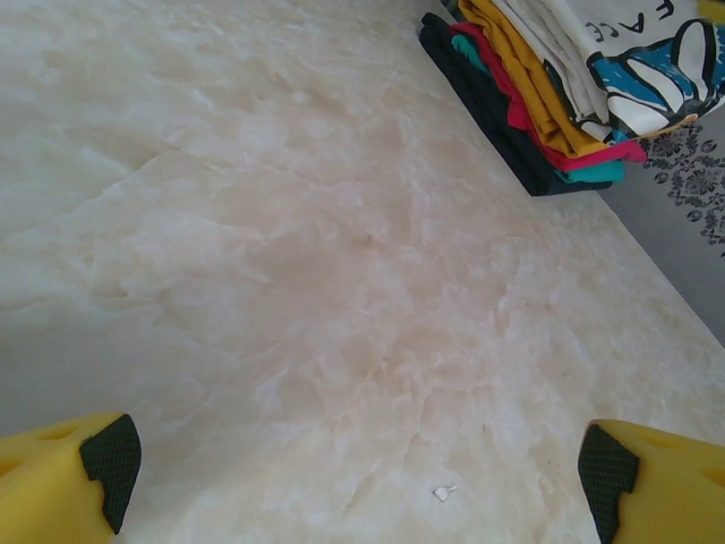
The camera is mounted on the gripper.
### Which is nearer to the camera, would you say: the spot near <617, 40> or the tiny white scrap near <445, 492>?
the tiny white scrap

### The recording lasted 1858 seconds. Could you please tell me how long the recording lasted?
The recording lasted 1858 seconds.

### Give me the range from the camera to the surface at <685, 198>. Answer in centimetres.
about 53.1 cm

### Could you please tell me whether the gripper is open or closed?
The gripper is open.

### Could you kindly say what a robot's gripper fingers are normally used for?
Grasping and holding objects.

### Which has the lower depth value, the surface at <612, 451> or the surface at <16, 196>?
the surface at <612, 451>

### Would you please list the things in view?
I can see a stack of folded fabric items, a tiny white scrap, a pale marbled surface, a grey area with a dark floral pattern, and two yellow gripper fingers with black pads.

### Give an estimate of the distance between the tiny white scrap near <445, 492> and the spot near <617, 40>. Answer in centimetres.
about 41.9 cm

